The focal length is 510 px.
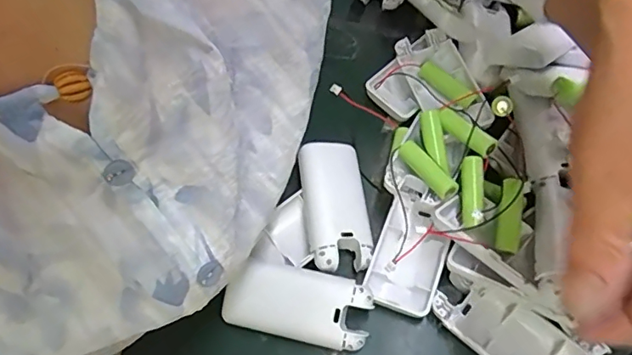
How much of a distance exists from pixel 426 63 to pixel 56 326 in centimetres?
30.7

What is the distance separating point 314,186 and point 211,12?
154 millimetres

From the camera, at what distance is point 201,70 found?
8.77 inches

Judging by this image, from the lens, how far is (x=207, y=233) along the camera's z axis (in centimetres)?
25.2

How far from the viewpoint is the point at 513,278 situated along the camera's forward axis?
30.1 centimetres

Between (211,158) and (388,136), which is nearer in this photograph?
(211,158)

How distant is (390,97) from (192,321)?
0.752 feet

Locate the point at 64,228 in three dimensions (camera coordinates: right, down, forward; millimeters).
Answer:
(-112, 23, 226)

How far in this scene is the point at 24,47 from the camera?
0.194 meters

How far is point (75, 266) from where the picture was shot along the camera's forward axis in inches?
9.26

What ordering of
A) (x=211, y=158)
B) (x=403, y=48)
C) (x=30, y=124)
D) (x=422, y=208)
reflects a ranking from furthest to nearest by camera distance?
(x=403, y=48) > (x=422, y=208) > (x=211, y=158) > (x=30, y=124)

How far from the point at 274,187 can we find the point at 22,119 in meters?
0.129

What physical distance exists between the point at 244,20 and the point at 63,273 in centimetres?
14.9

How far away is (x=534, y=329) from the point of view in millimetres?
323

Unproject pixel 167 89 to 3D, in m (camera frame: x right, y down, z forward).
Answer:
(-0.066, -0.039, 0.225)

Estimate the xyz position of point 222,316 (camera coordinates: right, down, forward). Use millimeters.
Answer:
(-62, 91, 334)

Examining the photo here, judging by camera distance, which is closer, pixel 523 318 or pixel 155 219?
pixel 155 219

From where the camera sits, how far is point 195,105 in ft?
0.754

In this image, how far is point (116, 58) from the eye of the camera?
0.208 metres

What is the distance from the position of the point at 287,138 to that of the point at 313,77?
36 mm

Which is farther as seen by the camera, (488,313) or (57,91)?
(488,313)

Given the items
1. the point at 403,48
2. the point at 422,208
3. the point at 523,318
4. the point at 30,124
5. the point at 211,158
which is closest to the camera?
the point at 30,124

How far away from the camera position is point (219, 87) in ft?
0.759
